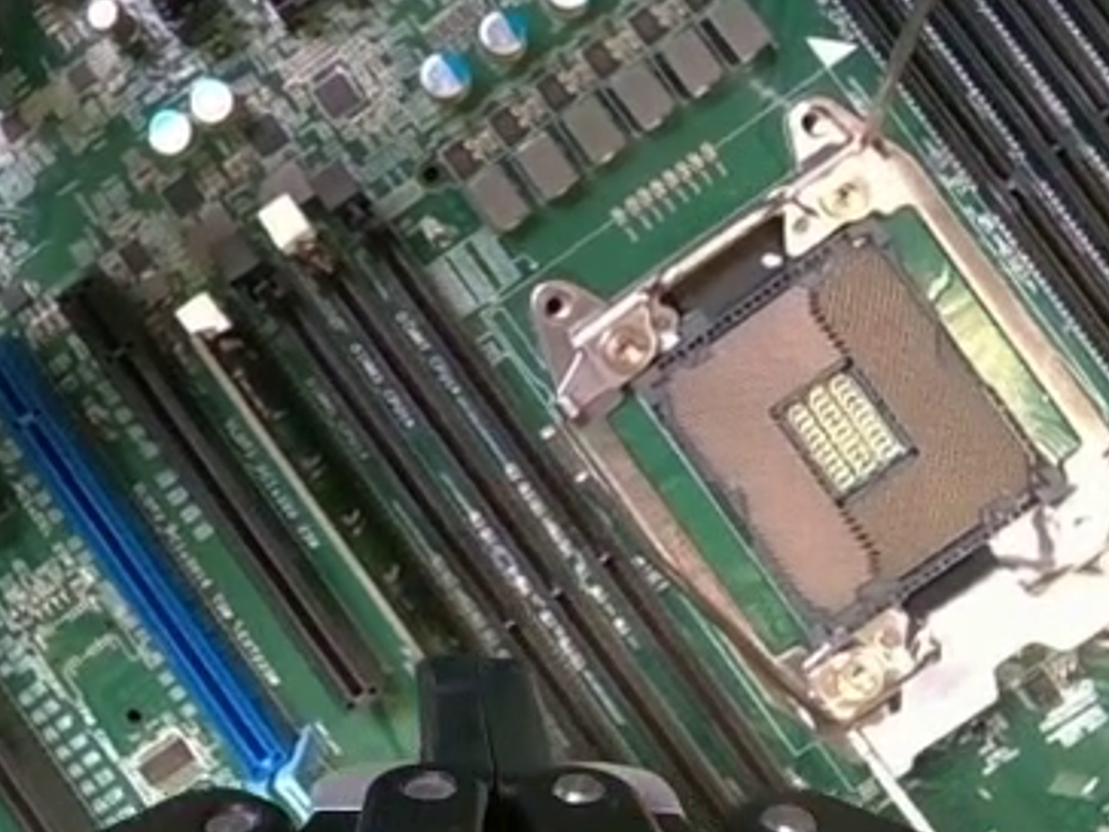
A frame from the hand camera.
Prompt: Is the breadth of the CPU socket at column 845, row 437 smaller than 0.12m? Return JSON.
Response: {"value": true}

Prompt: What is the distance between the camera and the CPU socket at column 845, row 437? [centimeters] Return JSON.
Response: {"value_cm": 21.3}

